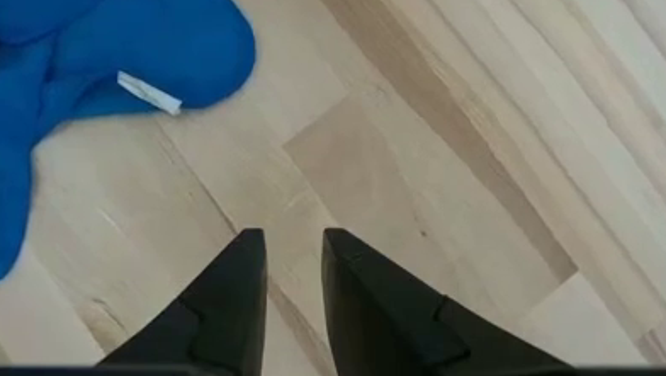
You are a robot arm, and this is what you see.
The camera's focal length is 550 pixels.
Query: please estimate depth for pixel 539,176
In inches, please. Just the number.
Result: 12.8
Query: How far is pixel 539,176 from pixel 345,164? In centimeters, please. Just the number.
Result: 10.9
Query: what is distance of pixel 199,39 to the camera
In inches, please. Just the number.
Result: 11.1
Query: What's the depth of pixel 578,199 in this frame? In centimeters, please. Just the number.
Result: 32.9
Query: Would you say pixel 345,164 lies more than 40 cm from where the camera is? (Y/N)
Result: N
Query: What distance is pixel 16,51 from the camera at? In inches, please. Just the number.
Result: 9.8
